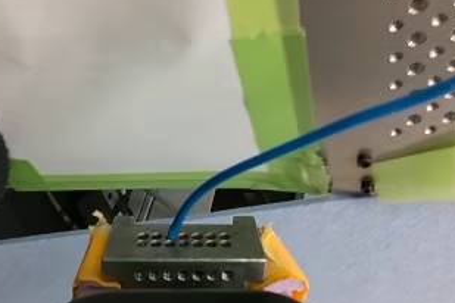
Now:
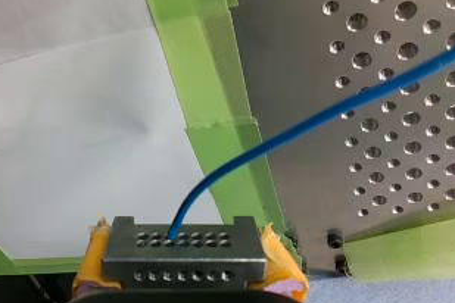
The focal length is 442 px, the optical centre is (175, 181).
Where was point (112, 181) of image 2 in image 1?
[149, 96]
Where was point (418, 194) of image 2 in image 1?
[454, 114]
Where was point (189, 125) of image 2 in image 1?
[233, 36]
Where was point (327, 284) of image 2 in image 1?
[350, 204]
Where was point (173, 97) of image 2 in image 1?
[220, 5]
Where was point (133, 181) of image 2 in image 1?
[170, 96]
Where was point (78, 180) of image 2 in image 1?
[115, 94]
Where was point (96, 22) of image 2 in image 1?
out of view
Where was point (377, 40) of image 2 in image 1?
out of view
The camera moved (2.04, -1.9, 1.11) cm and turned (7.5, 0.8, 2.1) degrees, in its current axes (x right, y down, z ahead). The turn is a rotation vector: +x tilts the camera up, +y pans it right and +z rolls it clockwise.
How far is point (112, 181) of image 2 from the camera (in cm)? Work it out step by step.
Match in image 1: (149, 96)
Lens distortion: small
Corrected for the turn = (149, 96) rotated by (-7.5, -0.8, -2.1) degrees = (141, 156)
Disparity in x = 141 − 112 = 29 px
Pixels from centre = 141 − 175 = -34 px
Depth = (focal length × move right − pixels from centre × move ahead) ÷ disparity = (442 × 2.04 − (-34) × 1.11) ÷ 29 = (901.68 − (-37.74)) ÷ 29 = 939.42 ÷ 29 = 32.4 cm
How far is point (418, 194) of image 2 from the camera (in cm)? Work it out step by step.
Match in image 1: (454, 114)
Lens distortion: small
Corrected for the turn = (454, 114) rotated by (-7.5, -0.8, -2.1) degrees = (441, 163)
Disparity in y = 163 − 194 = -31 px
Pixels from centre = 163 − 181 = -18 px
Depth = (focal length × move down − pixels from centre × move ahead) ÷ disparity = (442 × (-1.9) − (-18) × 1.11) ÷ (-31) = (-839.8 − (-19.98)) ÷ (-31) = -819.82 ÷ (-31) = 26.4 cm
